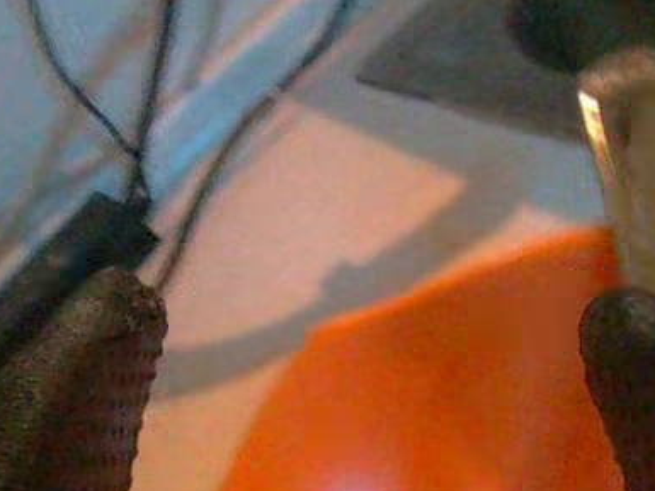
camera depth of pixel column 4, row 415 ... 6.7 cm.
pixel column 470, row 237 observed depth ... 28.1 cm.
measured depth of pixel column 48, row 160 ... 41.0 cm.
